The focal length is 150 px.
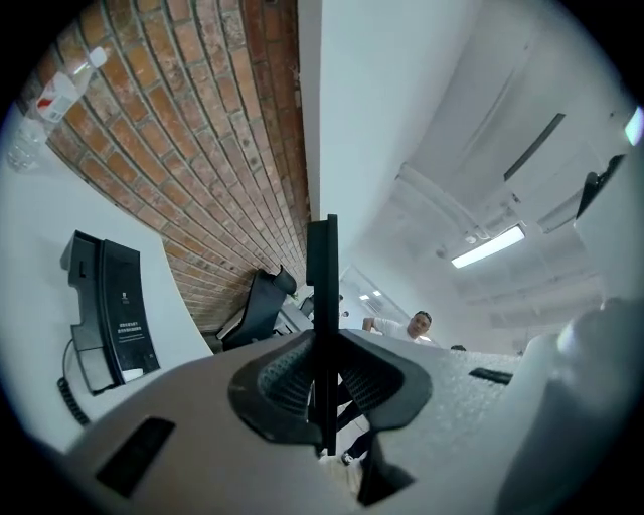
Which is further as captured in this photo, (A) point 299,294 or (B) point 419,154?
(A) point 299,294

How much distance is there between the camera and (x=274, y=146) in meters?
0.527

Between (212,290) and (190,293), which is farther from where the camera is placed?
(212,290)

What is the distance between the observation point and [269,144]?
1.655 feet

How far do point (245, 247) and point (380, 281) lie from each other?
2773 mm

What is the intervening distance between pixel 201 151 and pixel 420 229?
288.8cm

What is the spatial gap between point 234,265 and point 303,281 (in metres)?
1.785

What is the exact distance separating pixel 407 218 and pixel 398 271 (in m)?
1.146

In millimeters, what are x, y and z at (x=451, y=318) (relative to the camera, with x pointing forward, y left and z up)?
(2751, -2920, -1421)

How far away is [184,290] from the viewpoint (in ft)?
2.152

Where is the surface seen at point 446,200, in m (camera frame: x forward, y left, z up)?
(1.419, -1.408, 0.646)

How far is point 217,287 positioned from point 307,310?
2191mm

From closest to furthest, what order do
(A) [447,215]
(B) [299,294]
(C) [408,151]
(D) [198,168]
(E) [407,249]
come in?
(D) [198,168] → (C) [408,151] → (A) [447,215] → (B) [299,294] → (E) [407,249]

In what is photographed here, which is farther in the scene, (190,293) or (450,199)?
(450,199)

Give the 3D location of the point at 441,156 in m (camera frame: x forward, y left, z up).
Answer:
(1.400, -1.449, 1.241)

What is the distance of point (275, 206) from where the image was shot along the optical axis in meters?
0.811

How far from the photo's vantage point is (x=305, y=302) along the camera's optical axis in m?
2.829

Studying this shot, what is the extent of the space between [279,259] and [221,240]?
66.4 centimetres

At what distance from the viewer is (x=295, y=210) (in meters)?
0.986

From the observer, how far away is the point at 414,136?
1.154m

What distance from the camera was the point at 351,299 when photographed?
507.9cm

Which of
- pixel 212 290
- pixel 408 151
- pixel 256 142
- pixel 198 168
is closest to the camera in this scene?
pixel 198 168

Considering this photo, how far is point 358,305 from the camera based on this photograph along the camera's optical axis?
16.524 ft
